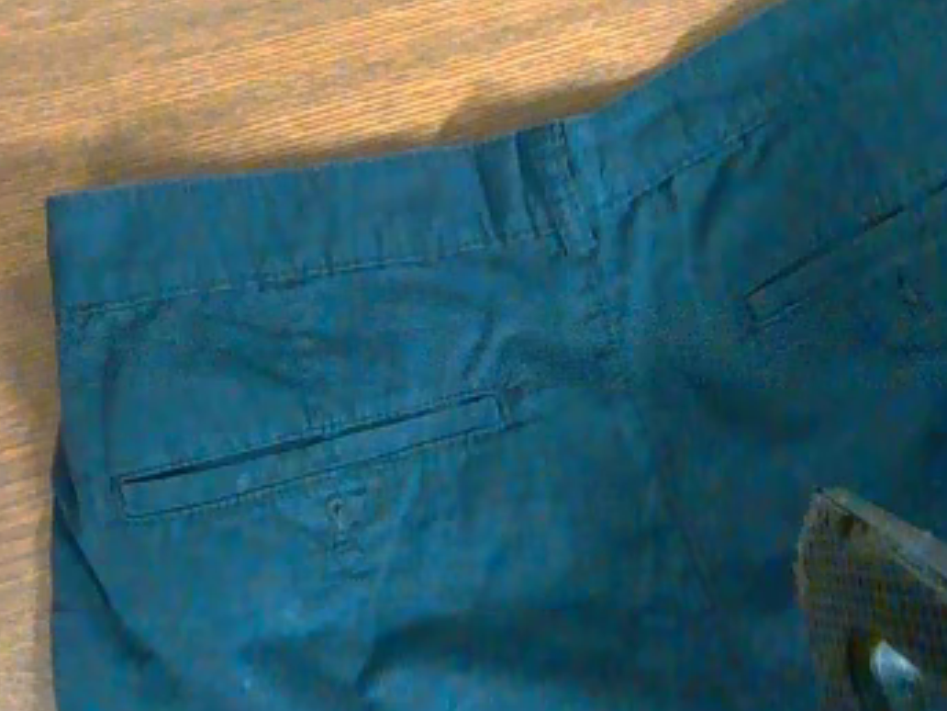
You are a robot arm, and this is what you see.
How far would my fingertips travel in a straight line to get to the fabric at (483, 376)?
[A] 159 millimeters [B] 248 millimeters [C] 101 millimeters [D] 65 millimeters

B

